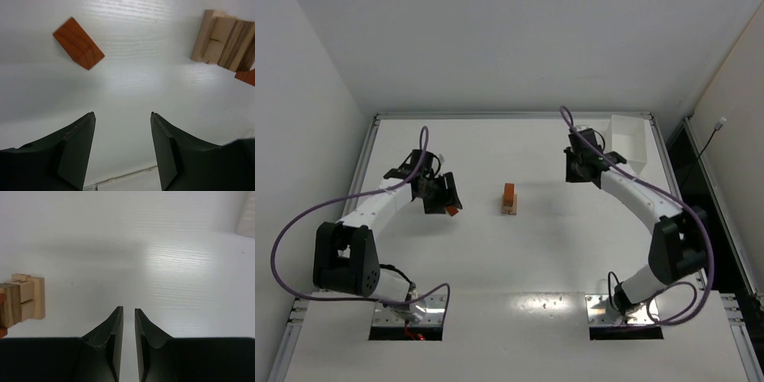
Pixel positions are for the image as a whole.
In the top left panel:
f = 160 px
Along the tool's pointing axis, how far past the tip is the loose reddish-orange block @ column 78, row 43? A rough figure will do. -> 0.07 m
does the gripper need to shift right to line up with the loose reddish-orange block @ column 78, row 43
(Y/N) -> N
